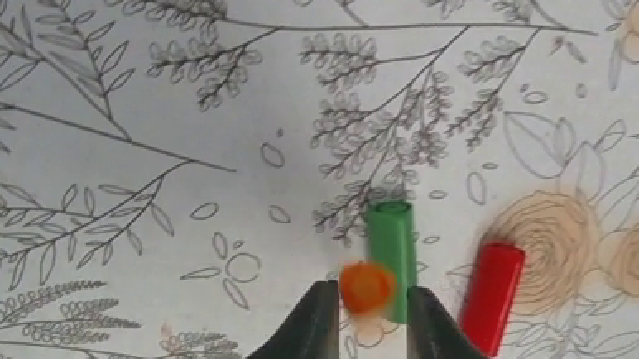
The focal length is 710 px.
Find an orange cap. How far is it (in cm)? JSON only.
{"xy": [366, 278], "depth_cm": 18.7}
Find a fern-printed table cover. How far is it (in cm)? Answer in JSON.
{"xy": [93, 38], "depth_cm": 14.9}
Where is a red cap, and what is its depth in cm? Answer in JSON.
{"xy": [499, 268], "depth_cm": 19.7}
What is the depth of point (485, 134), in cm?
18.8
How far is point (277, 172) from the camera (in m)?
0.172
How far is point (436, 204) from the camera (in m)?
0.189
